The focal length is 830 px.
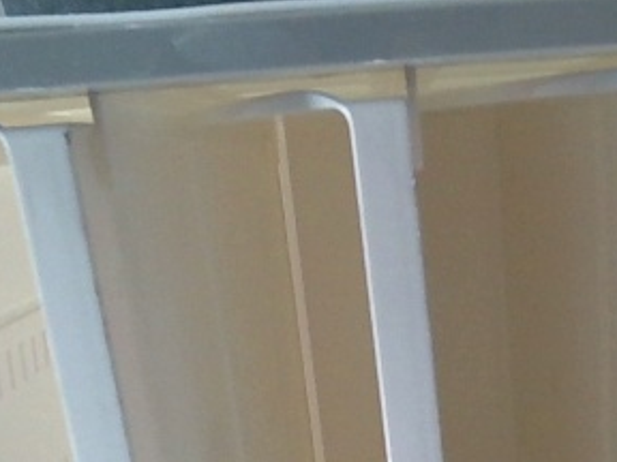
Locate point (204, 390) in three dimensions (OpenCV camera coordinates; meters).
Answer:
(-0.030, 0.048, 0.253)

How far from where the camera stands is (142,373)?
0.20 meters

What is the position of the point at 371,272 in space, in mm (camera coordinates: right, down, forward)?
(13, 8, 166)

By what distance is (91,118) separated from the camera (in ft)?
0.62

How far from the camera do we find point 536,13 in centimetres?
15.7

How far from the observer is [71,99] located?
178 millimetres

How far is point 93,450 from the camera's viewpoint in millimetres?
180

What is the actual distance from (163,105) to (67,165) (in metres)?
0.02

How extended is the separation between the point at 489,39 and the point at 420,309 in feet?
0.17

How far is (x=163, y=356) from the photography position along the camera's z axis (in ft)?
0.70

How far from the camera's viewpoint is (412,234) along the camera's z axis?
165mm

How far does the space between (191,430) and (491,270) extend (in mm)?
335

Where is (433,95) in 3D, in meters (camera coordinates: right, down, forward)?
(0.027, -0.028, 0.177)

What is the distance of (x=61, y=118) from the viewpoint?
0.593ft

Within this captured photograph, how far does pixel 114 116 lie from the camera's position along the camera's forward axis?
188mm
